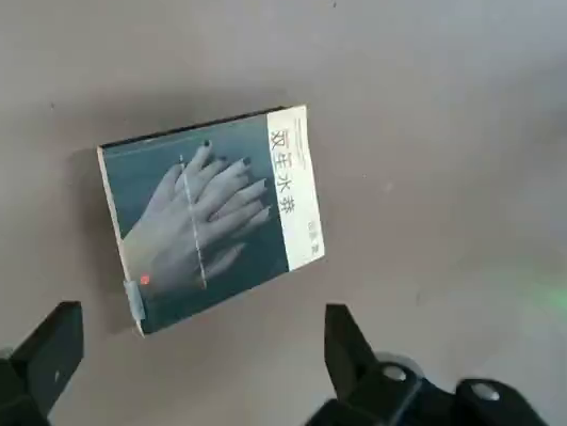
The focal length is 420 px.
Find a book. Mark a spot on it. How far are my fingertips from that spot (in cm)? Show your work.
Where the fingertips would meet: pixel (206, 310), depth ≈ 15.6 cm
Book: pixel (212, 201), depth ≈ 37.6 cm
Ahead = object depth − fingertip depth = 37.6 − 15.6 = 22.0 cm
Right of the fingertips ≈ -0.6 cm
Down from the fingertips ≈ -2.8 cm
Distance = √(ahead² + right² + down²) = √(22.0² + (-0.6)² + (-2.8)²) = 22.2 cm
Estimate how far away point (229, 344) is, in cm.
43.3
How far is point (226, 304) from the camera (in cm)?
42.6
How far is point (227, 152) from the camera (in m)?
0.379
